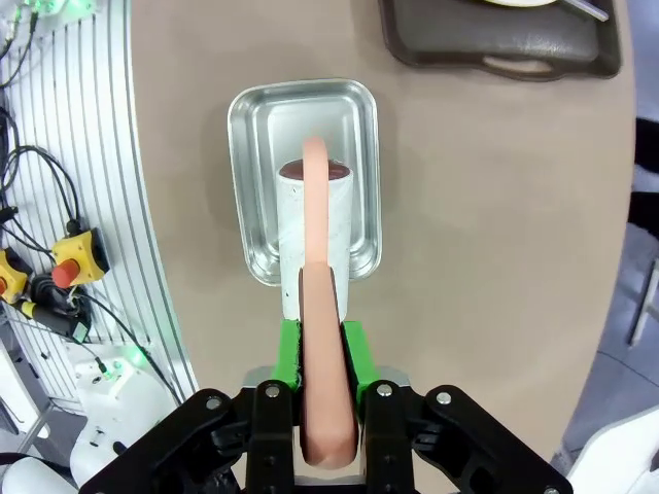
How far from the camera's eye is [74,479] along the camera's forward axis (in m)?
0.43

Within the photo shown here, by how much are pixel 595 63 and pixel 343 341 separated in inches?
16.07

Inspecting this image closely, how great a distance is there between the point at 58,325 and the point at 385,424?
69.1 cm

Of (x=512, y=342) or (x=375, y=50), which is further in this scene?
(x=512, y=342)

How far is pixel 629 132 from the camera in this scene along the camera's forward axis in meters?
0.34

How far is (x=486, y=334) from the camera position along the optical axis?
440mm

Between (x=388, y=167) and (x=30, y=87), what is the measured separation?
613mm

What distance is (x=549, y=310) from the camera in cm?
43.0

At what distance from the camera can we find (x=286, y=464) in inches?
3.00

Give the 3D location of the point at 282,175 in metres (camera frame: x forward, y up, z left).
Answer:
(0.197, 0.042, 0.026)

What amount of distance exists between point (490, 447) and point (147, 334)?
0.66m

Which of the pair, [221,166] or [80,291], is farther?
[80,291]

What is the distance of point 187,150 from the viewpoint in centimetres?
36.0

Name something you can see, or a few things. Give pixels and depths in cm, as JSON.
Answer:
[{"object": "roller", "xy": [316, 220], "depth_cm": 17.5}, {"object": "pan", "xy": [257, 197], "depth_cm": 37.2}]

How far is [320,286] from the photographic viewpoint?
163 mm

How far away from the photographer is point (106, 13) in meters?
0.41

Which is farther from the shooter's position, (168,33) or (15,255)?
(15,255)

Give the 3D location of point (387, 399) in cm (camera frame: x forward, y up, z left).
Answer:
(10.1, -4.2, -1.6)
